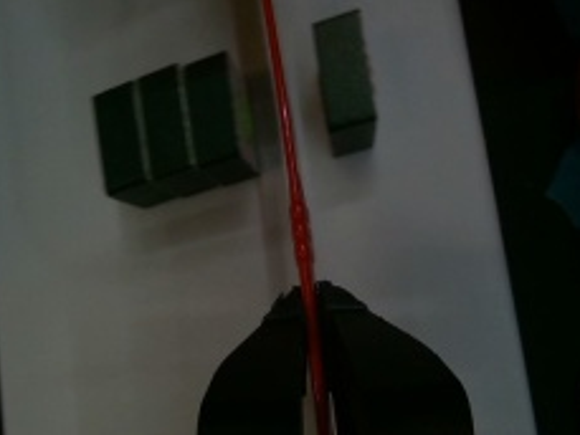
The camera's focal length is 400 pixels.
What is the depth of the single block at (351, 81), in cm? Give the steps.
True size ≈ 2.0 cm
Endpoints: (319, 87), (371, 79)
Size in pixels = √((371 - 319)² + (87 - 79)²) = 53 px
Depth = focal length · true size / size in pixels = 400 · 2.0 / 53 = 15.1 cm
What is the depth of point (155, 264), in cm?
20.5
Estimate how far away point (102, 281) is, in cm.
21.0
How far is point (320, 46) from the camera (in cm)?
15.4
